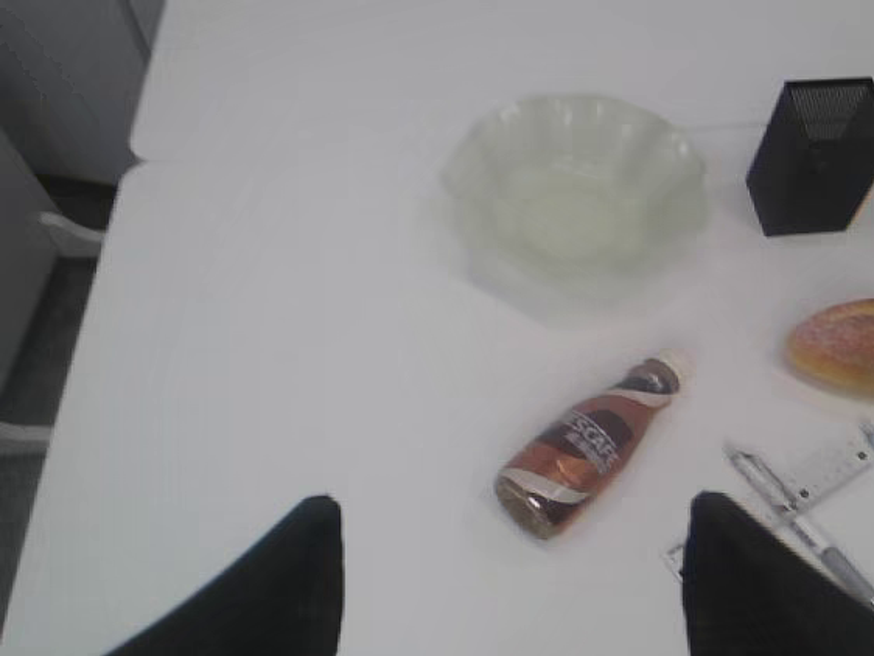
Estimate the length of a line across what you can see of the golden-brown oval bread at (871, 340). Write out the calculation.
Real size ≈ 6.9 cm
Edge pixels: (871, 299), (871, 395)
Apparent size = 395 − 299 = 96 px
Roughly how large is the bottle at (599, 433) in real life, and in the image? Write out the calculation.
Real size ≈ 16.8 cm
Edge pixels: (513, 517), (682, 354)
Apparent size = √((682 − 513)² + (517 − 354)²) = 235 px
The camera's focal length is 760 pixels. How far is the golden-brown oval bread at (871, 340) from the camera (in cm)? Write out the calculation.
Depth = focal length × real size / apparent size = 760 × 6.9 / 96 = 54.6 cm
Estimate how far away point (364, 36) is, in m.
0.81
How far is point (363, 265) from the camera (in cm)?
64.2
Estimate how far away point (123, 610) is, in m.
0.49
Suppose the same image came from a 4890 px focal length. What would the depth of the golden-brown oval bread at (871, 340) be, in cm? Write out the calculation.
Depth = focal length × real size / apparent size = 4890 × 6.9 / 96 = 351.5 cm
